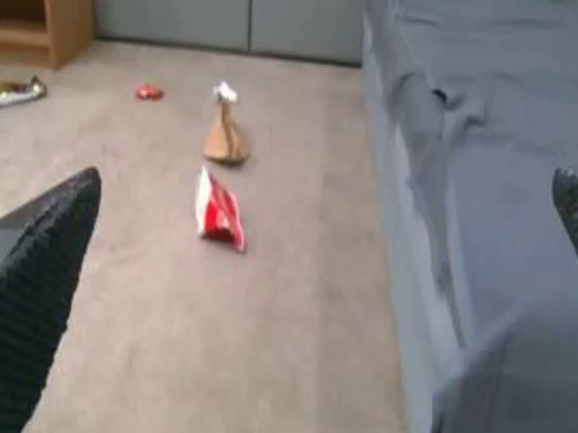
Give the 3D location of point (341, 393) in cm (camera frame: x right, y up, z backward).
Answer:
(6.4, -16.0, -63.2)

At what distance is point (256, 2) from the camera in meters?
1.724

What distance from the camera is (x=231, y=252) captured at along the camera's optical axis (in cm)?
84.8

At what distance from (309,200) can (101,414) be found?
21.10 inches

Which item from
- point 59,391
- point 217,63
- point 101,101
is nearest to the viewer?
point 59,391

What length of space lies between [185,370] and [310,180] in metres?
0.513

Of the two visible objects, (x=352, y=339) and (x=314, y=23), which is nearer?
(x=352, y=339)

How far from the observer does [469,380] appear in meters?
0.343

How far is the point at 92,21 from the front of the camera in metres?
1.763

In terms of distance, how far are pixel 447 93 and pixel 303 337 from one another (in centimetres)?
30.4

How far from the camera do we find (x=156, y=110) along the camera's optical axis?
1334mm

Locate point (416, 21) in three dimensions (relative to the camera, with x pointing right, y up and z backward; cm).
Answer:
(21.2, 24.3, -84.3)

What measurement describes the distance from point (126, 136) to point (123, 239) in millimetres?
396

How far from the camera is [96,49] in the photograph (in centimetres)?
170.3

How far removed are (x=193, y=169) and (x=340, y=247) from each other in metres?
0.370

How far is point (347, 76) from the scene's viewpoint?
1677 millimetres

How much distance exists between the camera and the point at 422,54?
0.704 metres

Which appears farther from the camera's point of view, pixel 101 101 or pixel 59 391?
pixel 101 101

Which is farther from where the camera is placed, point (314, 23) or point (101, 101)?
point (314, 23)

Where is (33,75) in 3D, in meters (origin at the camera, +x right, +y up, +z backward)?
(-0.757, 0.313, -1.488)

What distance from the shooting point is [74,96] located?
137.9 centimetres

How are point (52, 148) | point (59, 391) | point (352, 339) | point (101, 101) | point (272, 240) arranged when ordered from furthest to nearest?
point (101, 101) > point (52, 148) > point (272, 240) > point (352, 339) > point (59, 391)

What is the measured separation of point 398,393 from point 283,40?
1295 millimetres
